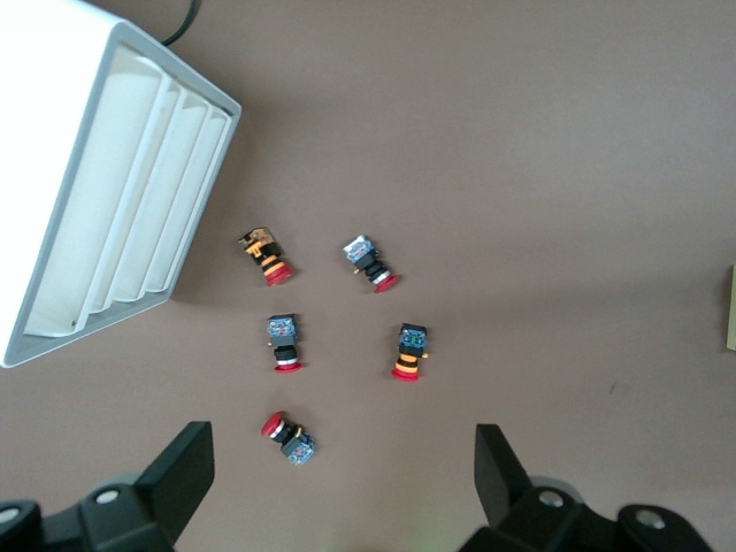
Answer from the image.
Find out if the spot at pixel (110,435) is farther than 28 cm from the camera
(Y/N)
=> Y
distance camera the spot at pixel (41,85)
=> 31.4 cm
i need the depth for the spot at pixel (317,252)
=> 61.7 cm
